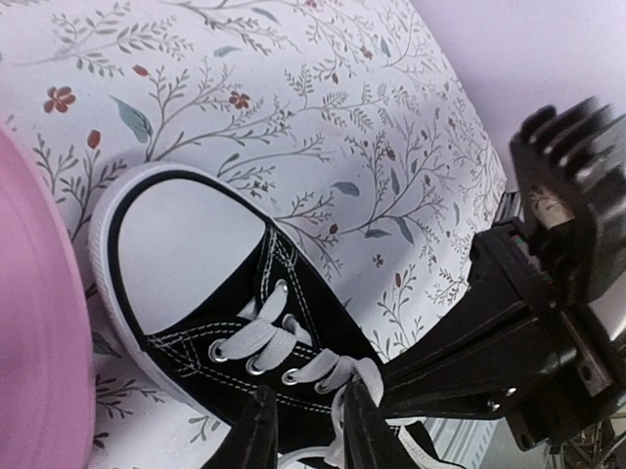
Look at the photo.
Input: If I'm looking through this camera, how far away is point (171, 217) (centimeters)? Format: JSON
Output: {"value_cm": 11}
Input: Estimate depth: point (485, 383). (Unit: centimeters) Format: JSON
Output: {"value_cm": 10}
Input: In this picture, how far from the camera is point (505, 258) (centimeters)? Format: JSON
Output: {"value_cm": 12}
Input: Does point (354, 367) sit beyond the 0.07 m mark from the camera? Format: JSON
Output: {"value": true}
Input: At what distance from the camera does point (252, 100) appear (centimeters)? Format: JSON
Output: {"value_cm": 20}
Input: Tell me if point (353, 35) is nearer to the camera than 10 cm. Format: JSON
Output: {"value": false}
